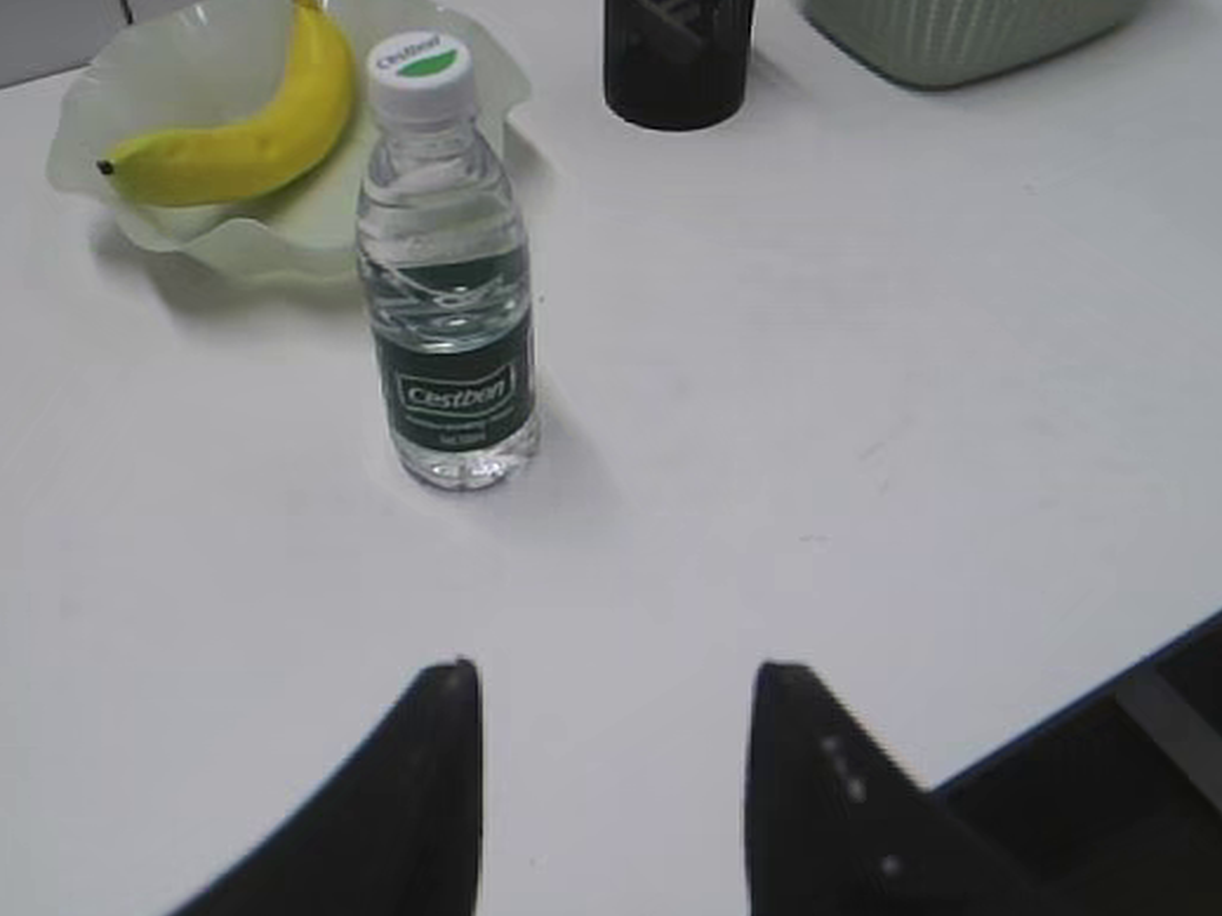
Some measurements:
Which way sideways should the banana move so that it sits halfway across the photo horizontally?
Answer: right
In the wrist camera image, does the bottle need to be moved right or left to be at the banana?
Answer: left
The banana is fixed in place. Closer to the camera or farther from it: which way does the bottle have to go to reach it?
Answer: farther
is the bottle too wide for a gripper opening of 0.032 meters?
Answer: yes
